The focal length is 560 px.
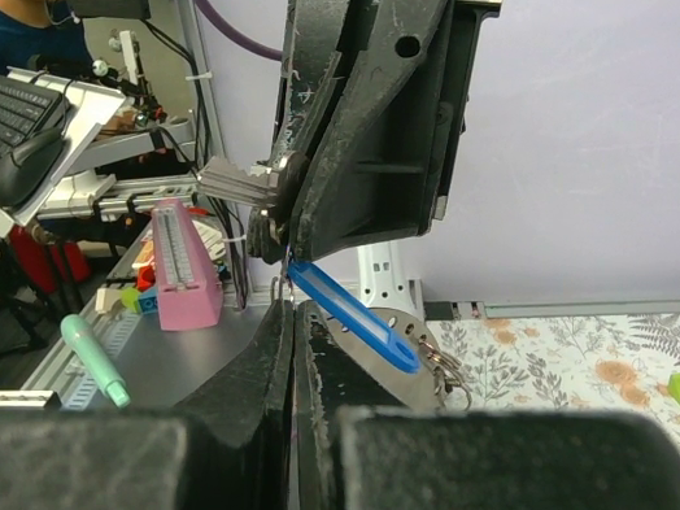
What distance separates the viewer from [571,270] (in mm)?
912

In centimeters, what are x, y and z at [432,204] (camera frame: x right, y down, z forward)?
(3.3, -1.8, 20.5)

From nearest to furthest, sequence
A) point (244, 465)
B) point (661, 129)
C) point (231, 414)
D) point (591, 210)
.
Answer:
point (244, 465)
point (231, 414)
point (661, 129)
point (591, 210)

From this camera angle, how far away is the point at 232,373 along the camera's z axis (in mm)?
93

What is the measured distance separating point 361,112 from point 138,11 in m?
0.545

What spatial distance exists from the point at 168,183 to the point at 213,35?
0.722 m

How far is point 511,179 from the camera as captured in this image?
0.844 metres

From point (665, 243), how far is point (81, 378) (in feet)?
2.939

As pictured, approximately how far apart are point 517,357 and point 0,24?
1.341 meters

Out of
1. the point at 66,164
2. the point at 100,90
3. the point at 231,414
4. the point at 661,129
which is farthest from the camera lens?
the point at 661,129

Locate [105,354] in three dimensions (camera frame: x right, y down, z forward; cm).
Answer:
(-34.6, 14.8, 80.7)

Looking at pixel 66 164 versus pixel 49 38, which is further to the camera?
pixel 49 38

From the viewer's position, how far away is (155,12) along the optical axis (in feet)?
2.411

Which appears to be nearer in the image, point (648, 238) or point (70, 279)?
point (648, 238)

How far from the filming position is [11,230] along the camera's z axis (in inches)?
21.64

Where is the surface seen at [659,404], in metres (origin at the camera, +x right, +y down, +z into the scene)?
(0.367, 0.172, 0.676)

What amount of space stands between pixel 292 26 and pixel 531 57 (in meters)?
0.656

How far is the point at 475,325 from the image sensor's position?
0.836m

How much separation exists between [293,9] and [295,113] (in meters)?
0.052

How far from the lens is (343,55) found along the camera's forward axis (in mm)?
181

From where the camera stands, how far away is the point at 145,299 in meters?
0.924

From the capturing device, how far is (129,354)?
84.5cm
